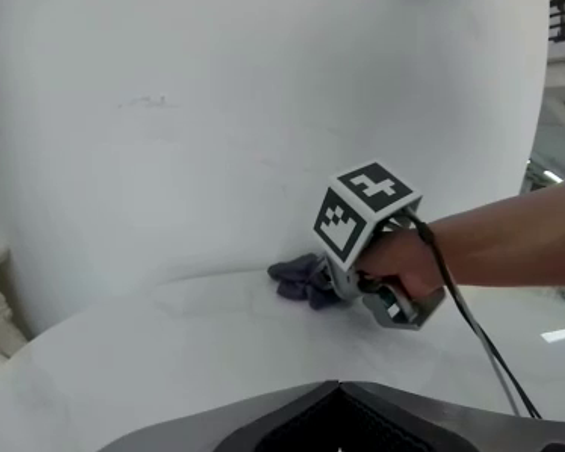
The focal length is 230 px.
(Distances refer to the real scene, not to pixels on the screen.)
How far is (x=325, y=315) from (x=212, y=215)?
0.828ft

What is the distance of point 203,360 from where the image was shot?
0.209 metres

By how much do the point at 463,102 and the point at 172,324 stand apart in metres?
0.595

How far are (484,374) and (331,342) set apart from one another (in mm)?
202

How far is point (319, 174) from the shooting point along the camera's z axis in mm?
386

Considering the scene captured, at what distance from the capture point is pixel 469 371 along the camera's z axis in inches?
7.00

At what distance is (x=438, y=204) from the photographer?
399mm

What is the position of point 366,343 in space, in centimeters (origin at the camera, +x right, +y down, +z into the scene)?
(9.7, 14.0, 23.5)

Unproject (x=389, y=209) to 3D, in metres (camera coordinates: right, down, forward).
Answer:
(0.087, -0.016, 0.178)

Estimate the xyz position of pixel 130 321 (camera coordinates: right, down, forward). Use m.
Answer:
(-0.194, 0.108, 0.254)

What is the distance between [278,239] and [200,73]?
301 mm

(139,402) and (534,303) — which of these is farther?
(534,303)

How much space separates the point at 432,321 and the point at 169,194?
1.552 feet

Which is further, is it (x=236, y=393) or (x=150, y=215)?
(x=150, y=215)

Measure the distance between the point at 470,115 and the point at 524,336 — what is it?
0.434 metres

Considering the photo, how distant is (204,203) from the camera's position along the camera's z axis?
396 mm

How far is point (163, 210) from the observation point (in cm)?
39.7

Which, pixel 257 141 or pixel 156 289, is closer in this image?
pixel 156 289

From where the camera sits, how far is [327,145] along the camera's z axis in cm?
37.2

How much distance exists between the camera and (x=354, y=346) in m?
0.231

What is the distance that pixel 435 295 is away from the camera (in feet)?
0.655
